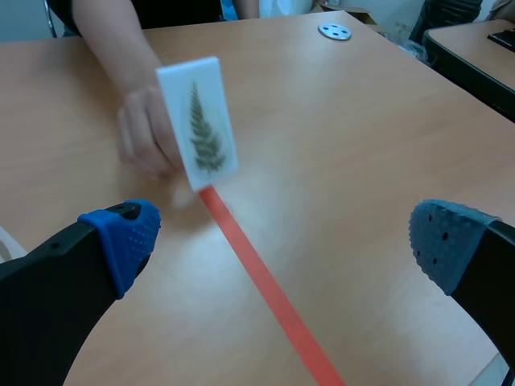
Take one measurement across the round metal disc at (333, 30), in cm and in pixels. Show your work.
Actual span ≈ 6.9 cm
Opposite edges: (318, 28), (351, 34)
Apparent span = √((351 - 318)² + (34 - 28)²) = 34 px
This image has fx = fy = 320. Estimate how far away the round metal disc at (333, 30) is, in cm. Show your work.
Distance = focal length × actual span / apparent span = 320 × 6.9 / 34 = 64.9 cm
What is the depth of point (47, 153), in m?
0.349
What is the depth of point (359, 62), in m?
0.577
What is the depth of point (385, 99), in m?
0.519
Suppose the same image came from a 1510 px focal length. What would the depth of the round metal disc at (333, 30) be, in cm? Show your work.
Distance = focal length × actual span / apparent span = 1510 × 6.9 / 34 = 306.4 cm
